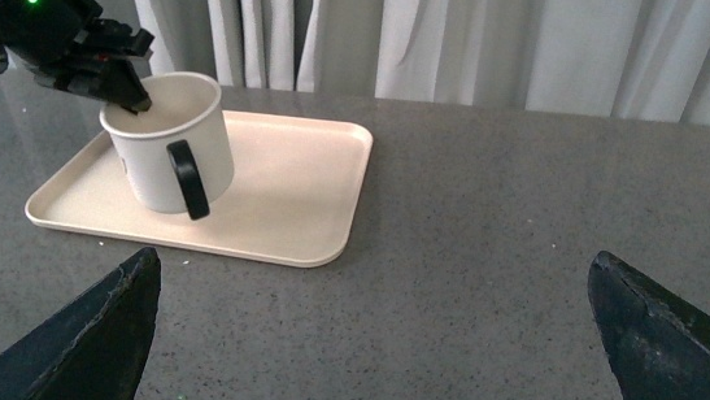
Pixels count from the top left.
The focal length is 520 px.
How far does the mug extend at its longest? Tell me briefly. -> Around 5.1 inches long.
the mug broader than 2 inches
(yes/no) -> Yes
